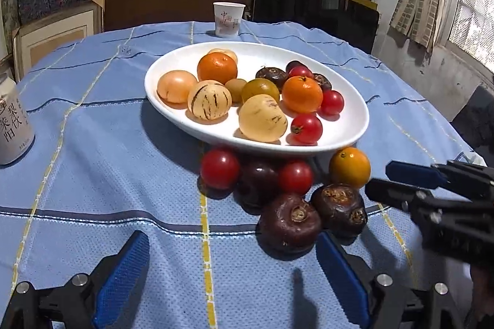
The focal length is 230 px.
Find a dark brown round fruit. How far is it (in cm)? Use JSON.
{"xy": [271, 73], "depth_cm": 25.5}
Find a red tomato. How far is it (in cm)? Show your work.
Location: (219, 165)
Endpoints: (216, 188), (223, 149)
Apparent size = √((223 - 216)² + (188 - 149)²) = 40 px
Actual size ≈ 2.8 cm
Distance = focal length · actual size / apparent size = 230 · 2.8 / 40 = 16.1 cm
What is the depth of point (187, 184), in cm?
17.2
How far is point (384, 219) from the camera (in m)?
0.164
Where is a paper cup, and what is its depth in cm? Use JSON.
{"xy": [228, 13], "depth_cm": 40.5}
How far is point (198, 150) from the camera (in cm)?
19.8
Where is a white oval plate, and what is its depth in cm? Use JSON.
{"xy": [340, 133], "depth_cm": 21.6}
